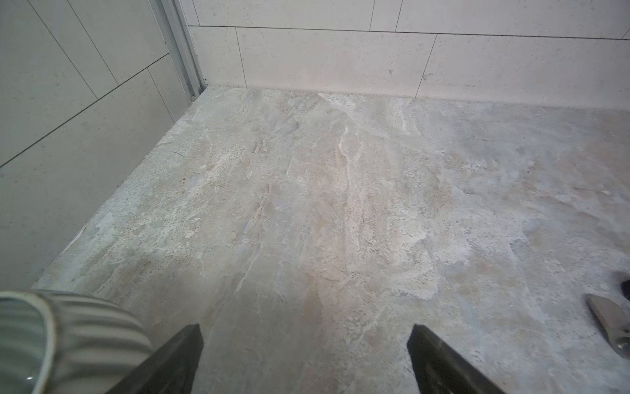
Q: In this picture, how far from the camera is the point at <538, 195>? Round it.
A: The camera is 23 cm from the point at <538, 195>.
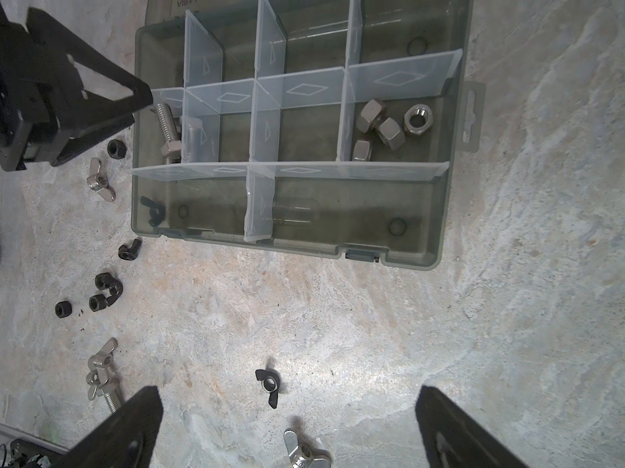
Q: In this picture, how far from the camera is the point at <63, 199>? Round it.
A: The camera is 37 cm from the point at <63, 199>.
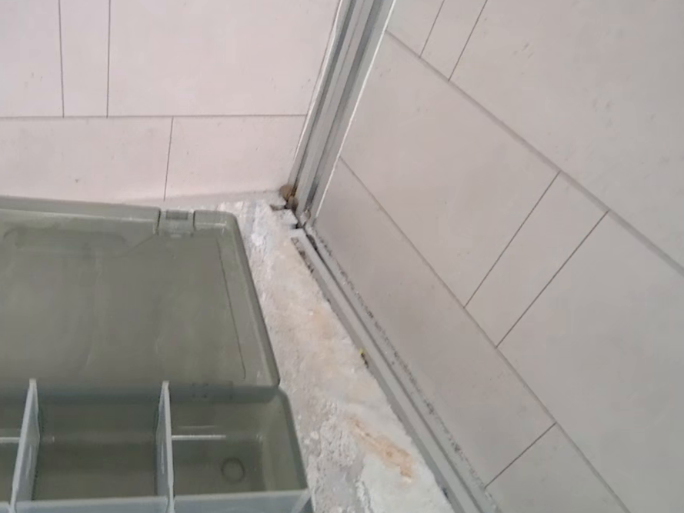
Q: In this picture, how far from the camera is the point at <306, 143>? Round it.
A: The camera is 55 cm from the point at <306, 143>.
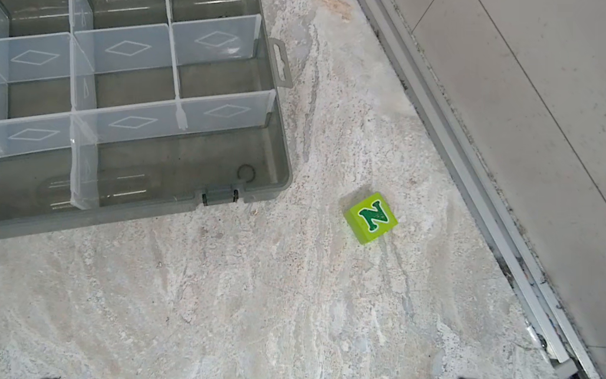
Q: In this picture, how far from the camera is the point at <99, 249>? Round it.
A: The camera is 30 cm from the point at <99, 249>.
